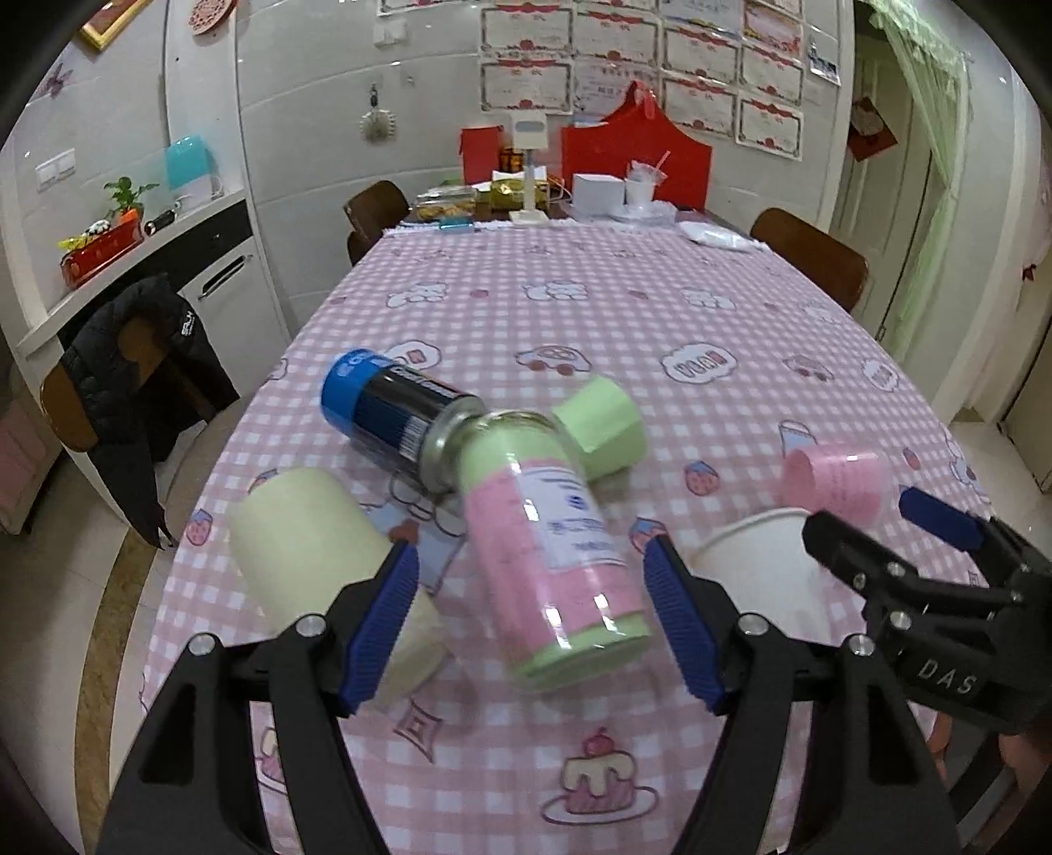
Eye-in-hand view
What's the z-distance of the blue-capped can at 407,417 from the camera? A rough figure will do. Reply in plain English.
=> Roughly 226 mm.
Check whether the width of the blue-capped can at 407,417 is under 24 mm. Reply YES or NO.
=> NO
